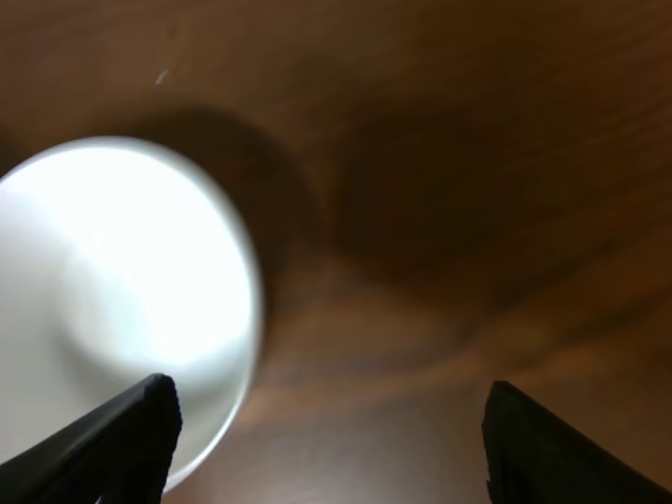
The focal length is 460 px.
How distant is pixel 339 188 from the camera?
19.0 centimetres

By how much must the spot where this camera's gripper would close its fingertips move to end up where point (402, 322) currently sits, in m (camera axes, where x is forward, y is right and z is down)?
(0.086, 0.029, -0.007)

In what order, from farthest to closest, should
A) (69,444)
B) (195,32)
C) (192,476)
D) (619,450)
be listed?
1. (195,32)
2. (192,476)
3. (619,450)
4. (69,444)

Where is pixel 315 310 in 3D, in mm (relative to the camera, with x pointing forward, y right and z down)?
(186, -8, 24)

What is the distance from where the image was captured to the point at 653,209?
173 millimetres

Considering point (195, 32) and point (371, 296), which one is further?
point (195, 32)

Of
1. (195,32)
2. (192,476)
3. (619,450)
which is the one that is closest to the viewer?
(619,450)

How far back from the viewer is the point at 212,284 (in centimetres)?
18.9

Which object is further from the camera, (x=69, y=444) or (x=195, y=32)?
(x=195, y=32)

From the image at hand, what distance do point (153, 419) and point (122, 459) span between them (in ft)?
0.04

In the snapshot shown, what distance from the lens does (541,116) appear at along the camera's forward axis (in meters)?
0.18

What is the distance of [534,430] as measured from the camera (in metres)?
0.08

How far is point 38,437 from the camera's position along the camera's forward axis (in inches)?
6.93

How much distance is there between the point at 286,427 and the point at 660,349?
143 mm

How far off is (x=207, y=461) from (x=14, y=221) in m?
0.12

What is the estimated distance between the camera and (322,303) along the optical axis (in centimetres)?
18.6

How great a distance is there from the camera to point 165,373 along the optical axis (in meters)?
0.19

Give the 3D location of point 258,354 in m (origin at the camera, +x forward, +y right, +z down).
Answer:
(0.186, -0.032, 0.042)

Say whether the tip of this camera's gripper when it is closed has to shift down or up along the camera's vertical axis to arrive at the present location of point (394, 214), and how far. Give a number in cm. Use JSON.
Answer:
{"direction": "up", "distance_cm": 5.0}

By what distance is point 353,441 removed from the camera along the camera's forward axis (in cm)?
17.8

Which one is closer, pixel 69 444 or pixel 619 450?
pixel 69 444

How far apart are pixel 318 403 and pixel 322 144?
10.7 cm

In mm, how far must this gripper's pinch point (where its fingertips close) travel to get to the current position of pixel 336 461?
96

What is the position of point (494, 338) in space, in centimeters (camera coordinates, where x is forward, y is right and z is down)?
(17.5, 6.1, 3.3)

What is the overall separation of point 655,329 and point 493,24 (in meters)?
0.14

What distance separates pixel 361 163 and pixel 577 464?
14.3 cm

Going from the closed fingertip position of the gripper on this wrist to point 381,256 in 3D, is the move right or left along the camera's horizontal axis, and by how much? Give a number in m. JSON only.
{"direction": "right", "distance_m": 0.021}
